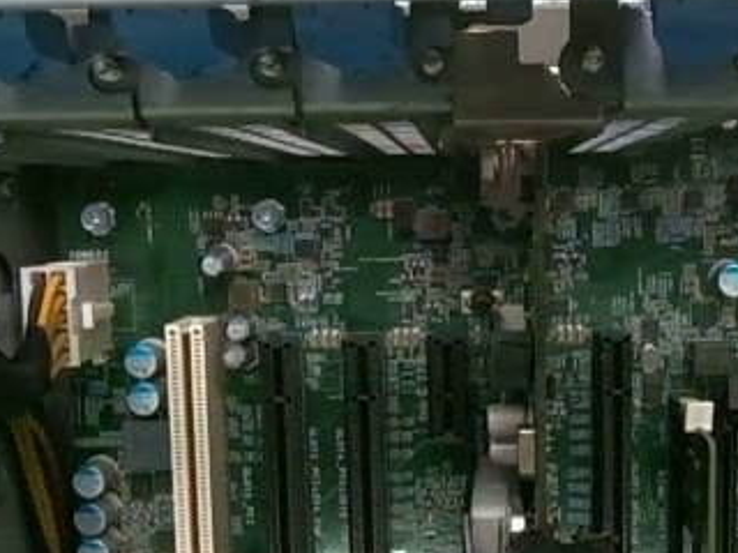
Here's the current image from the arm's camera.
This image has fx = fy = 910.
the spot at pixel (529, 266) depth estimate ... 8.7 in
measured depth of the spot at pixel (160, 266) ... 9.2 in
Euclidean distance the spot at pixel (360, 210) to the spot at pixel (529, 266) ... 1.7 in
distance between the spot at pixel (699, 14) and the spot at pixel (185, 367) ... 6.1 in
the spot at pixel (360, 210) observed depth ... 8.9 in
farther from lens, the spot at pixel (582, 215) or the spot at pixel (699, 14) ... the spot at pixel (582, 215)
